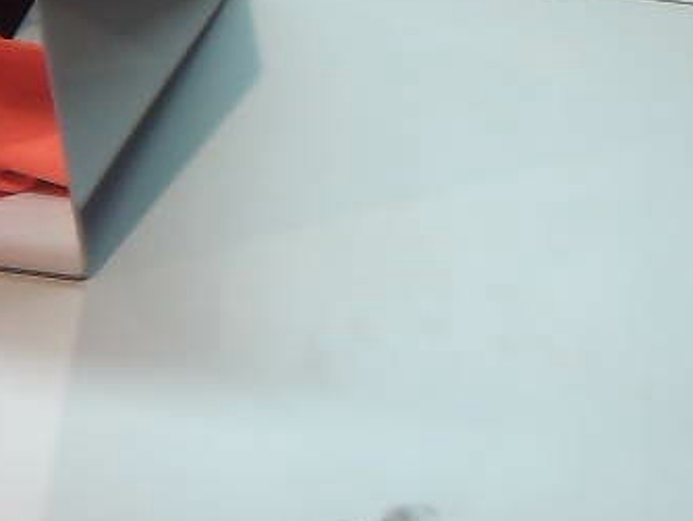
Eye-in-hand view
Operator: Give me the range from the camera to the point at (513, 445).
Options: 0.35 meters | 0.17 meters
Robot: 0.35 meters
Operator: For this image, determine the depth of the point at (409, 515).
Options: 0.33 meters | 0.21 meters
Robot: 0.33 meters
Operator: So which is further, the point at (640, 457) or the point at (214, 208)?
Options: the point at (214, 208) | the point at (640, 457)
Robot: the point at (214, 208)
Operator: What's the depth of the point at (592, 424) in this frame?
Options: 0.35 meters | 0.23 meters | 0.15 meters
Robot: 0.35 meters
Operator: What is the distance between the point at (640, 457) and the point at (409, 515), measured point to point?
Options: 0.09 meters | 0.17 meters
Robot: 0.09 meters
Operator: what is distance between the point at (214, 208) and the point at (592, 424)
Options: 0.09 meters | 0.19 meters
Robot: 0.19 meters
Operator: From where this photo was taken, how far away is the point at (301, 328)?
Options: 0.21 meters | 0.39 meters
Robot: 0.39 meters
